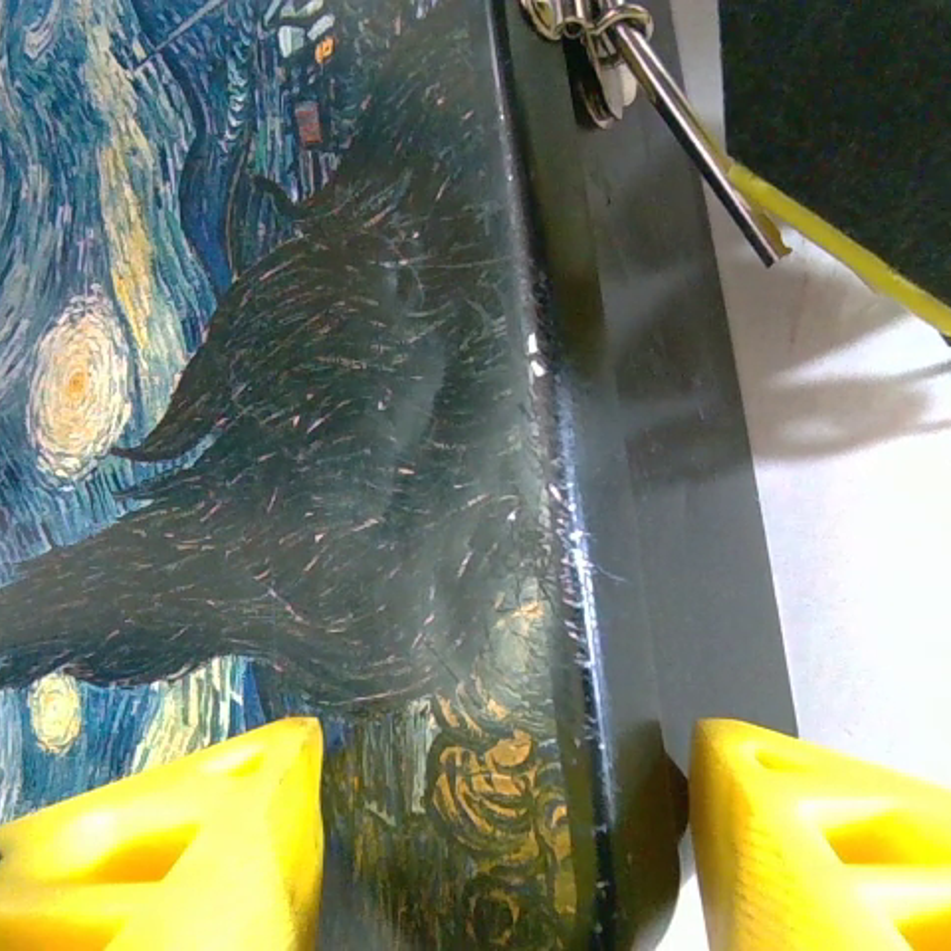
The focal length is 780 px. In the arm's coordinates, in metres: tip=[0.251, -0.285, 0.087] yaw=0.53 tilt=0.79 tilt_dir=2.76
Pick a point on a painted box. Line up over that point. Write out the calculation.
Painted box: at (163, 395)
Where the gripper would land: (511, 764)
Offset right in the picture ≈ -0.050 m
Offset up in the picture ≈ 0.050 m
Picture right, in the arm's axes = (cos(yaw), sin(yaw)) = (cos(0.53), sin(0.53)) = (0.863, 0.506)
Picture up, in the arm's axes = (-sin(yaw), cos(yaw)) = (-0.506, 0.863)
Move = offset right × picture right + offset up × picture up = -0.050 × (0.863, 0.506) + 0.050 × (-0.506, 0.863) = (-0.068, 0.018) m
Goal = tip + move = (0.251, -0.285) + (-0.068, 0.018) = (0.183, -0.267) m
Length of the move = √((-0.068)² + 0.018²) = 0.070 m
Lined up already (within 0.02 m)? 0.070 ≥ 0.02, so no
